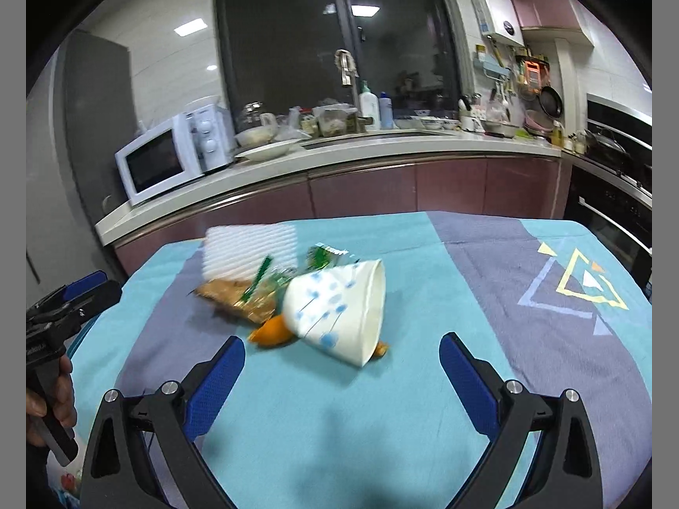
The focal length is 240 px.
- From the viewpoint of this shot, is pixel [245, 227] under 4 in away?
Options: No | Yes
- No
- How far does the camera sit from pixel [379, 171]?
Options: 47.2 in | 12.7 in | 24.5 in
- 24.5 in
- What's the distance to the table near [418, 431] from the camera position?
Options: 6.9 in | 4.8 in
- 4.8 in
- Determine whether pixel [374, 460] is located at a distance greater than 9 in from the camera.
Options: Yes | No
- No
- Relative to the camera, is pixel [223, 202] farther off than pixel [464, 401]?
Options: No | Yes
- Yes
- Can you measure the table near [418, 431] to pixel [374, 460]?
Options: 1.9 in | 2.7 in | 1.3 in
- 1.3 in
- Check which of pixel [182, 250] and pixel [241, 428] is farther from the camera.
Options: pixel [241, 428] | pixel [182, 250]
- pixel [182, 250]
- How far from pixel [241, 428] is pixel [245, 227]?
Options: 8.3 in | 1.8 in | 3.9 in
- 8.3 in
